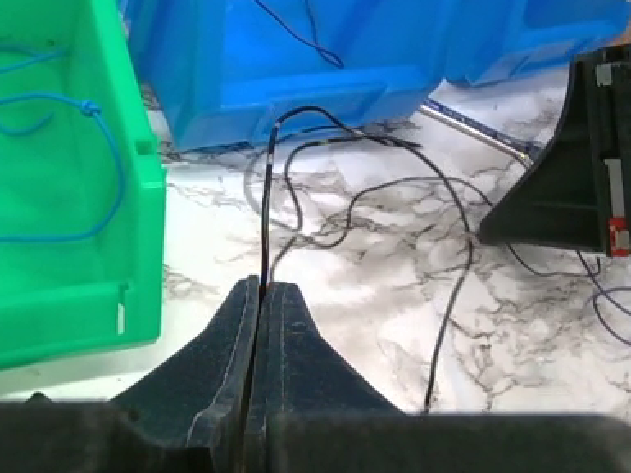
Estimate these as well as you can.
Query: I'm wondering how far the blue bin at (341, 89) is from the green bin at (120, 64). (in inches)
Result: ~4.8 inches.
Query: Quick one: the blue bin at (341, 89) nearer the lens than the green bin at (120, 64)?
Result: No.
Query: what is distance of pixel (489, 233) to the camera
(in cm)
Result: ~38.3 centimeters.
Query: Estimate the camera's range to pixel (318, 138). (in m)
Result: ~0.376 meters.
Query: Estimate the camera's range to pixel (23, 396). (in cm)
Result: ~24.7 centimeters.
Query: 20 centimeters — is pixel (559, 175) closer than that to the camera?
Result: No.
